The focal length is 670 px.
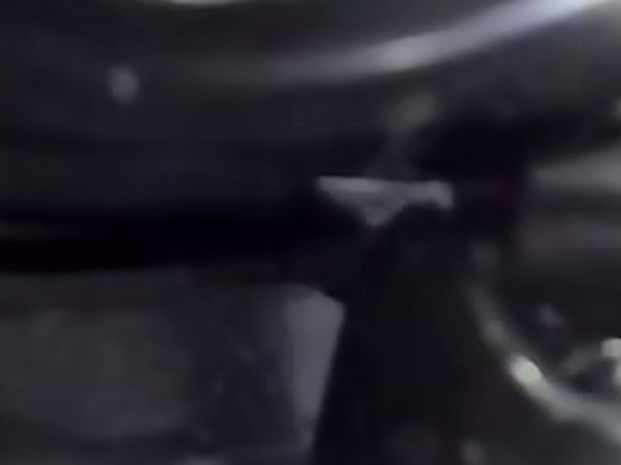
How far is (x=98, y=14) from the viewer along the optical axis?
46mm

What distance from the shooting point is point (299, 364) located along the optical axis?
0.309 feet

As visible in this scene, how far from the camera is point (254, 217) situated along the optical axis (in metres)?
0.076

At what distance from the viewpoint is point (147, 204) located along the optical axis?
7.0cm

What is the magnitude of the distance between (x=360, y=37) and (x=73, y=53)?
0.063ft

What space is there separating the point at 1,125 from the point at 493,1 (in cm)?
3.6

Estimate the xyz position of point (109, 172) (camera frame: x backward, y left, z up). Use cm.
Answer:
(-6.1, 1.8, 0.5)

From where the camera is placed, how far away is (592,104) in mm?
56

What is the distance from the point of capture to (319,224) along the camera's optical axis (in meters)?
0.077

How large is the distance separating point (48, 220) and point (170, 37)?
0.119 ft

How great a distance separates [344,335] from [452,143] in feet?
0.068

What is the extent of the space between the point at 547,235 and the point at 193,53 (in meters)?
0.029

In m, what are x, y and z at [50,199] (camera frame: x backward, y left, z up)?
(-0.068, 0.026, 0.004)

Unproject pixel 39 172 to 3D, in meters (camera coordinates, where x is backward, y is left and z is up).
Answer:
(-0.061, 0.024, 0.006)

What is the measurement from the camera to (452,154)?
5.9 cm

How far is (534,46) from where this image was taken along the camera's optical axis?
0.051 m

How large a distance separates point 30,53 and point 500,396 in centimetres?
4.0

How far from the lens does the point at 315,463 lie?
0.070 metres
